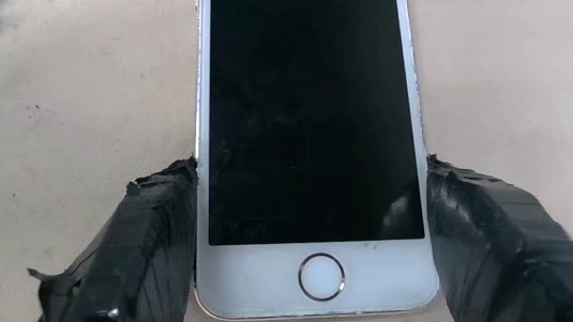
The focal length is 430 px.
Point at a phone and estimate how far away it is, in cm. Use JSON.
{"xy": [308, 95], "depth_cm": 10.6}
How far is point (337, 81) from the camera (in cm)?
10.8
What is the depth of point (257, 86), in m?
0.106
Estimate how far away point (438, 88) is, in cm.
11.8
